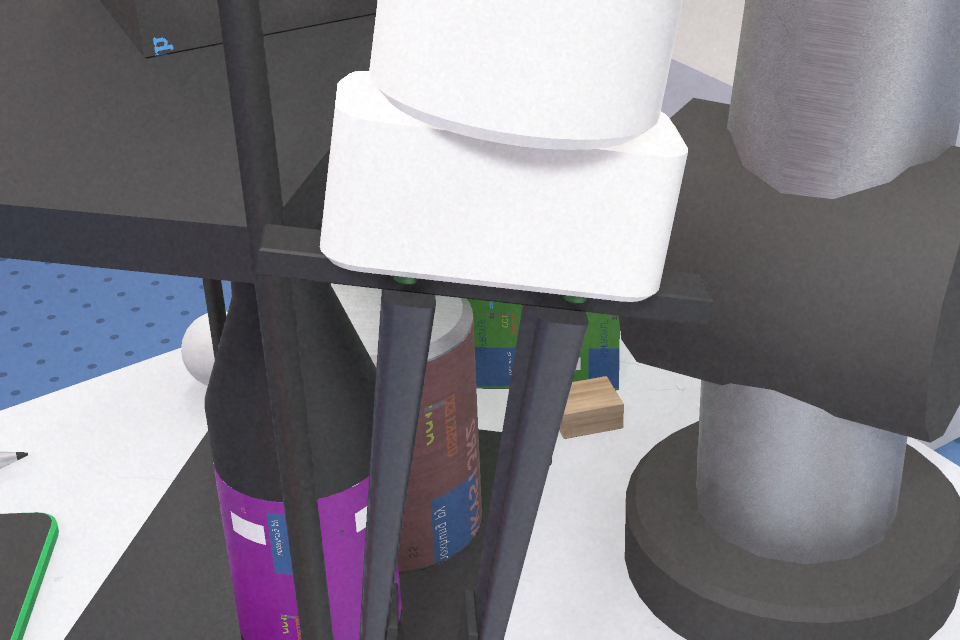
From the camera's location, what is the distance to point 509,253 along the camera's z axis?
11.43 inches

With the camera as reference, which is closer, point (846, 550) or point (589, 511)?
point (846, 550)

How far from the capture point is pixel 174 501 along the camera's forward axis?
26.72 inches

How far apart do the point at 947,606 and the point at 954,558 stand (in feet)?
0.068

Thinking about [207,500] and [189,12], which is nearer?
[189,12]

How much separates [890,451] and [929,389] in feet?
0.235

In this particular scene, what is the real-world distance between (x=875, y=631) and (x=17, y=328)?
167.1cm

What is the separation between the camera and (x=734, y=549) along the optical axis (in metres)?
0.607

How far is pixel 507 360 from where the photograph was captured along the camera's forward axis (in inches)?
30.04

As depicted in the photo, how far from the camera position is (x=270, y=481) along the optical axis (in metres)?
0.487

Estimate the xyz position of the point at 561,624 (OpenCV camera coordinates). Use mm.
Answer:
(34, 127, 623)

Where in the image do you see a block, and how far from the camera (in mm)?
[592,408], 729 mm

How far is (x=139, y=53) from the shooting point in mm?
442

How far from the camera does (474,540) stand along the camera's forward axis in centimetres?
64.8

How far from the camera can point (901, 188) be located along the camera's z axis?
51.8 centimetres

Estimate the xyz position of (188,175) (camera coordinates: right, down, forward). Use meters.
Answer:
(-0.072, -0.036, 0.370)

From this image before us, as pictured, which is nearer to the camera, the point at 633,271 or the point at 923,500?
the point at 633,271

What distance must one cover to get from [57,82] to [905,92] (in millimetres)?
279
